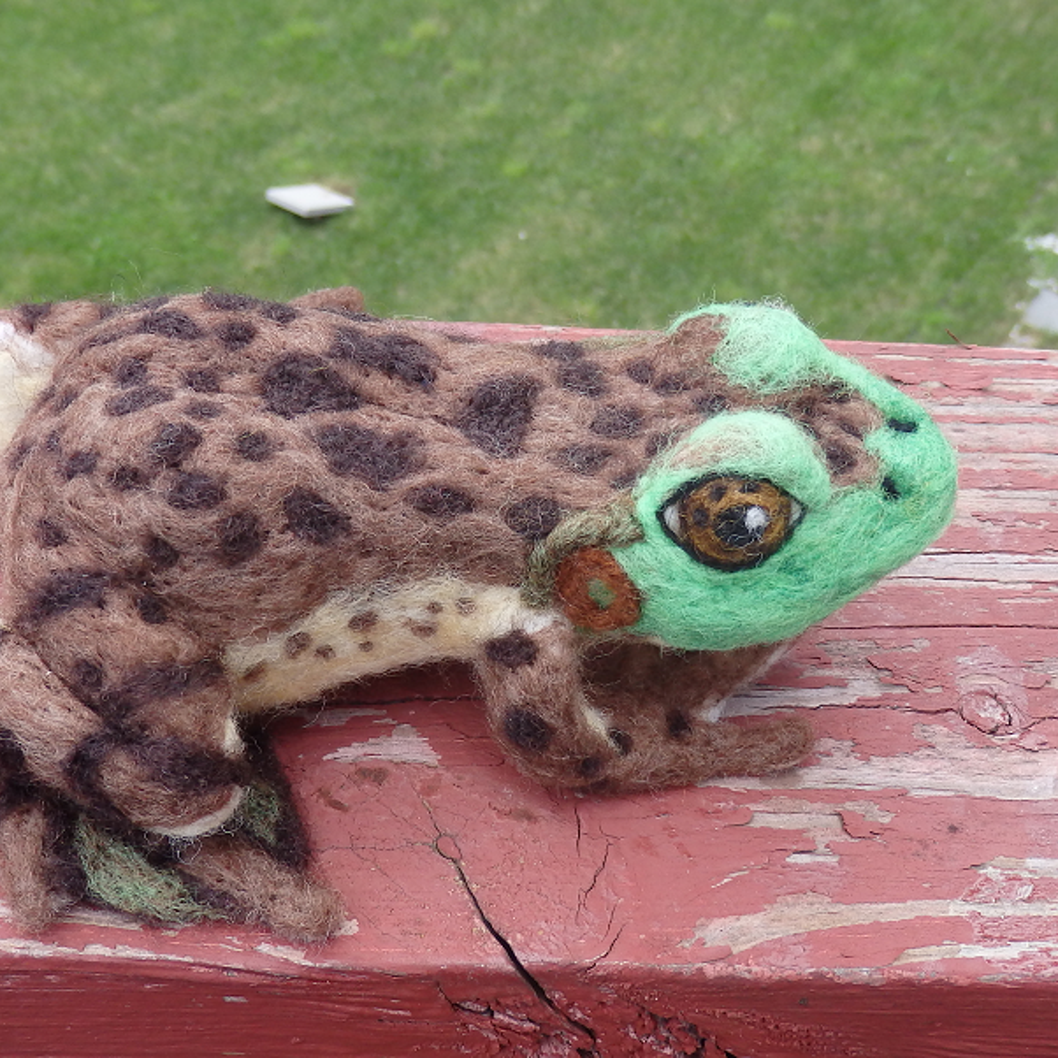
### Depth estimate for the white paper scrap on grass at (308, 201), please. Give it in centimeters. Format: JSON
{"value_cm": 337}

### What's your best estimate of how long the white paper scrap on grass at (308, 201) is? Give it in centimeters. Format: JSON
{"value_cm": 18}

